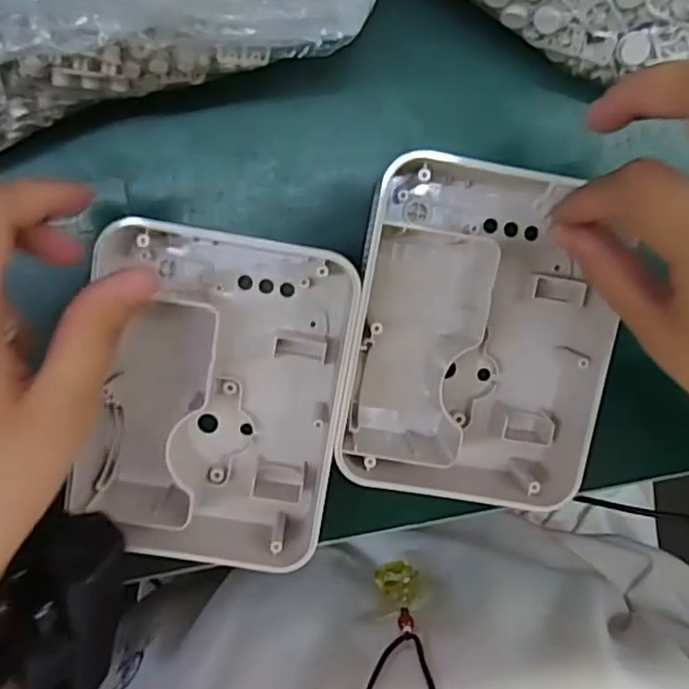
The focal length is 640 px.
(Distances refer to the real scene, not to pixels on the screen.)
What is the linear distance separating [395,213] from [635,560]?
0.208 meters

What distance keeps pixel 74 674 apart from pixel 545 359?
22.3cm

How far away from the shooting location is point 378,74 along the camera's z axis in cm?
26.6

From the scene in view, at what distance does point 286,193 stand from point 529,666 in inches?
7.80

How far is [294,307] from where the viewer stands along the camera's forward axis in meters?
0.275

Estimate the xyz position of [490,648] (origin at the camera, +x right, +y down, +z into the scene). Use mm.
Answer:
(47, 98, 208)

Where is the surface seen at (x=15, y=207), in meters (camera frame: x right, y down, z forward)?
(-0.094, -0.039, 0.183)

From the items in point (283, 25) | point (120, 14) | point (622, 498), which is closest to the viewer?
point (120, 14)

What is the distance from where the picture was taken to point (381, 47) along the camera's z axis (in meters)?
0.264

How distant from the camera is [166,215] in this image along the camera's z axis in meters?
0.274

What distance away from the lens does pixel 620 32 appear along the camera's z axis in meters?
0.234

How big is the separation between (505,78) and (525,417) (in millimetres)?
144

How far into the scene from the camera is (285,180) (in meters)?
0.273

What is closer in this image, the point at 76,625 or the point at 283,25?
the point at 283,25

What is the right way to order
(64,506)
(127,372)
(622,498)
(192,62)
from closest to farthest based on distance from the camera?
1. (192,62)
2. (64,506)
3. (127,372)
4. (622,498)

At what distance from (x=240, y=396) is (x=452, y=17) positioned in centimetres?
18.0

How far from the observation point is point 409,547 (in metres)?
0.290

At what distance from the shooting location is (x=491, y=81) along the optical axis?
0.864ft

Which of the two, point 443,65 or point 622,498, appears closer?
point 443,65

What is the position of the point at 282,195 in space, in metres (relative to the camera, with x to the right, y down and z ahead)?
(-0.027, -0.064, 0.275)

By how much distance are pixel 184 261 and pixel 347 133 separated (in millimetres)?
87

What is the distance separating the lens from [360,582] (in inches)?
10.83

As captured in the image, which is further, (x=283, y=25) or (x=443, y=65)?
(x=443, y=65)
